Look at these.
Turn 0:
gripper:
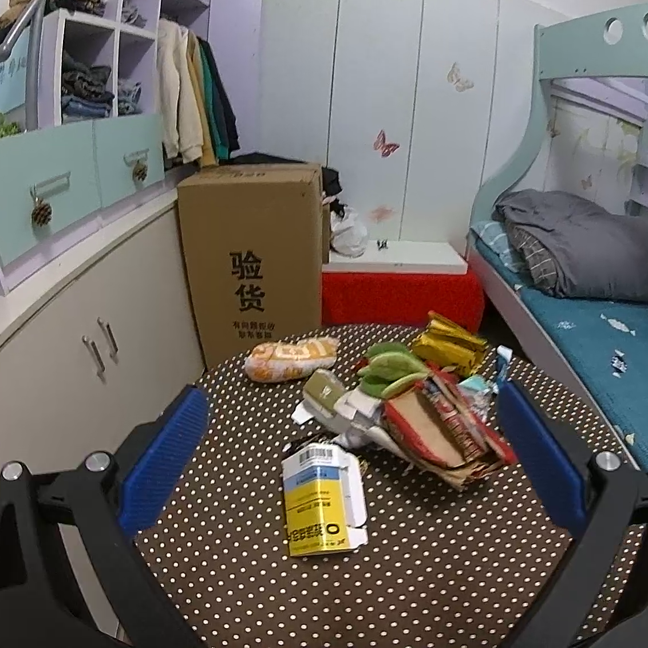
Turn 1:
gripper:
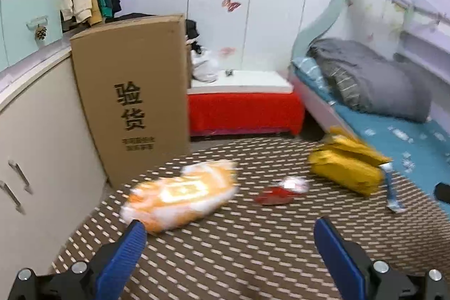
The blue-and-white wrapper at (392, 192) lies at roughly 241 millimeters from the camera.
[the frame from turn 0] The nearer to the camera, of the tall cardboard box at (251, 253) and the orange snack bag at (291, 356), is the orange snack bag.
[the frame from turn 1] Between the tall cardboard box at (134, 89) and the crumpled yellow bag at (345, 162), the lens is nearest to the crumpled yellow bag.
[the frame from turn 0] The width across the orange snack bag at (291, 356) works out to 47 millimeters.
